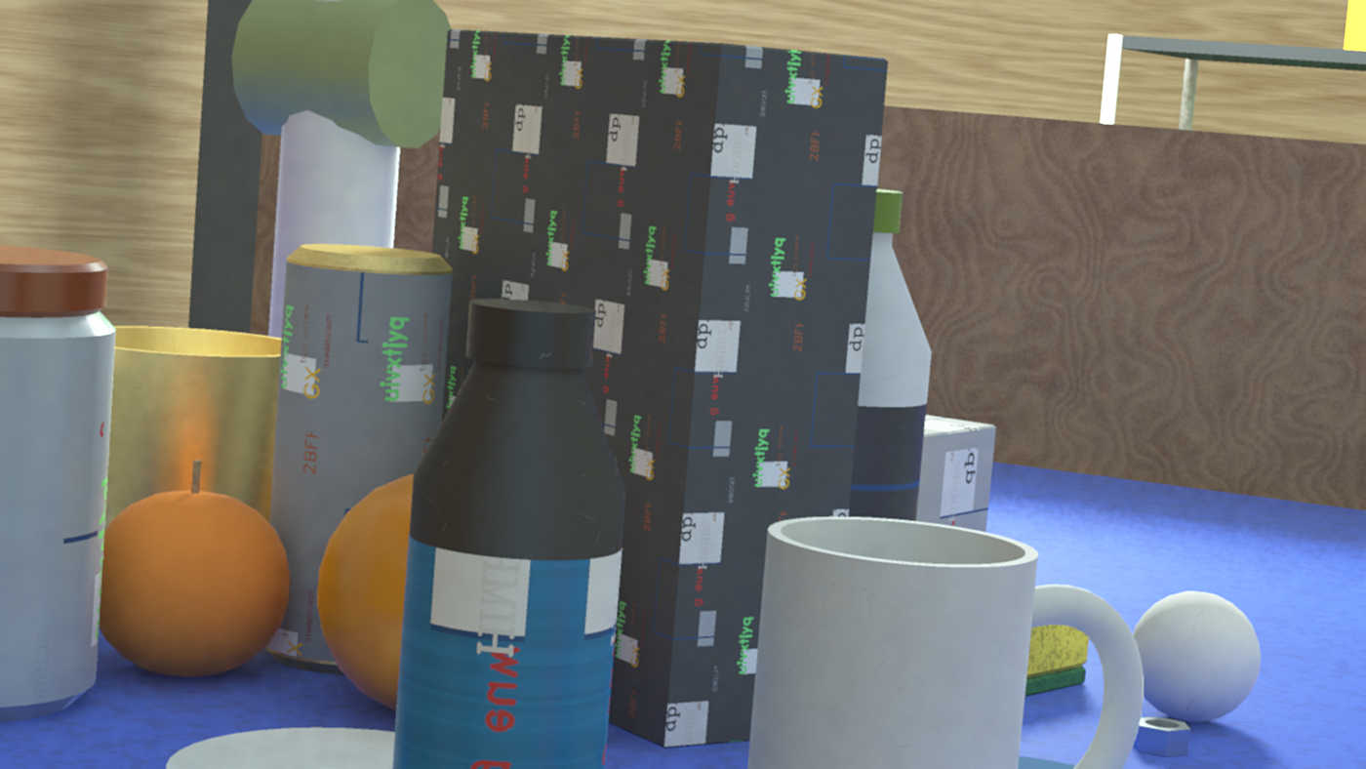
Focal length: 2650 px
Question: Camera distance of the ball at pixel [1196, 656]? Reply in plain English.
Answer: It's roughly 0.855 m from the lens.

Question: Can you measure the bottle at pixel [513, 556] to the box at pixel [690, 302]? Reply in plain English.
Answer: Roughly 0.180 m in a straight line.

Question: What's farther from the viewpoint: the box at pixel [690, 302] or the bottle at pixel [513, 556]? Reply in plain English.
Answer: The more distant is the box.

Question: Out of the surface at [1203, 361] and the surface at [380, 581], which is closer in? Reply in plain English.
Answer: The closer one is the surface at [380, 581].

